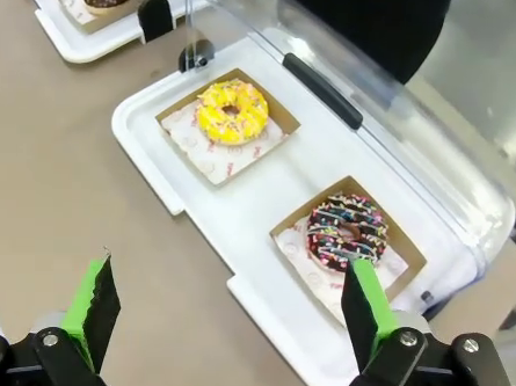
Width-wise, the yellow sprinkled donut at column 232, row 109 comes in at 9.4 centimeters.
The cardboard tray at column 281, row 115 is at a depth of 55.0 centimeters.
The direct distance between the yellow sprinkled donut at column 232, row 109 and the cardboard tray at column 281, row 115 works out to 6.5 centimeters.
